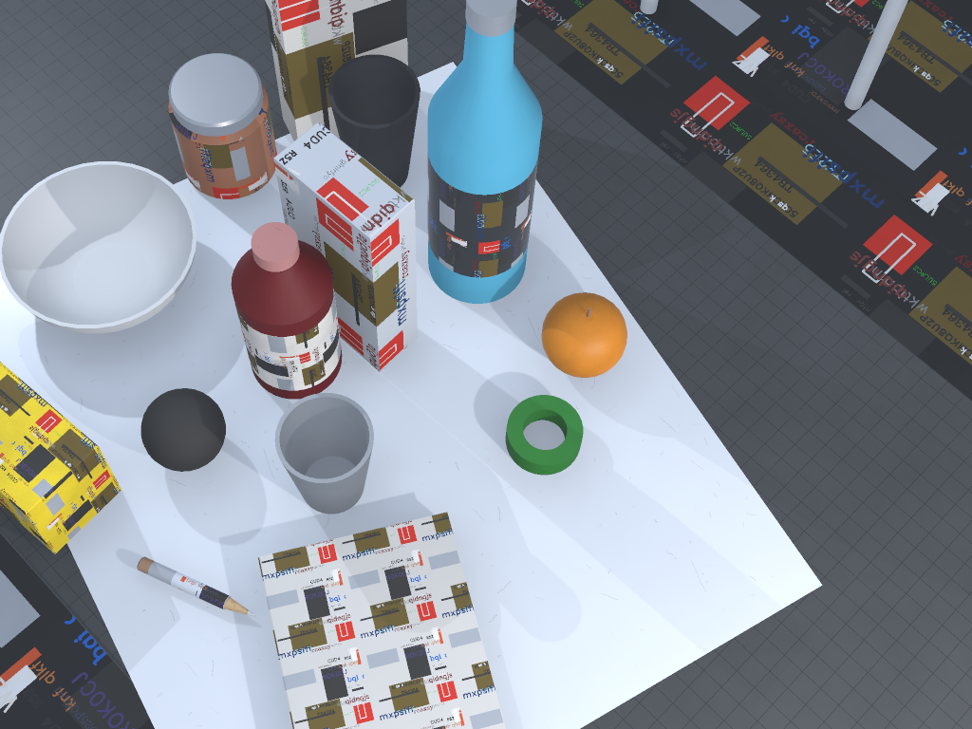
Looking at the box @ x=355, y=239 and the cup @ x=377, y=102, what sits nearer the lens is the box.
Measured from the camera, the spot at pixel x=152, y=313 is 1013 mm away.
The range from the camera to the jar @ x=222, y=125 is 1024 mm.
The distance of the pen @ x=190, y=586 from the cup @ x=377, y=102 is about 396 mm.
